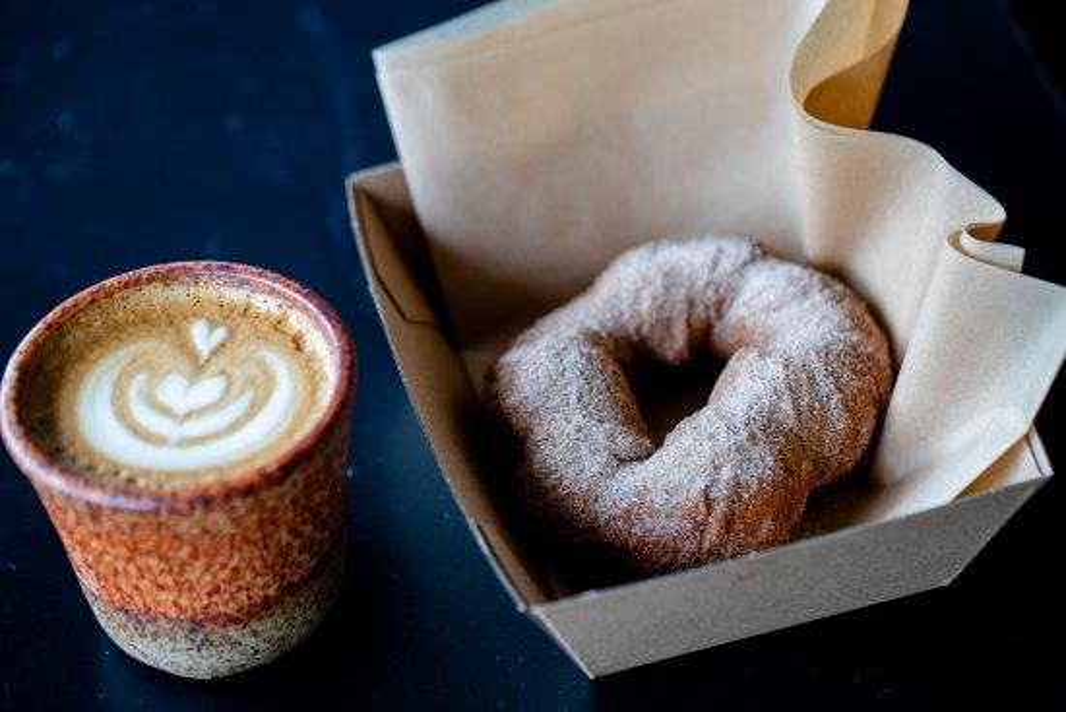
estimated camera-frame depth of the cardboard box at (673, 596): 46 centimeters
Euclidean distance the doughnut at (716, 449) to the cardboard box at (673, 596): 6 centimeters
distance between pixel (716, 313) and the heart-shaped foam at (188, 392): 15 centimeters
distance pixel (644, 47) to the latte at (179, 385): 17 centimeters
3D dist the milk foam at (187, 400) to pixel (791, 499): 14 centimeters
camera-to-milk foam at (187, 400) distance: 48 centimeters
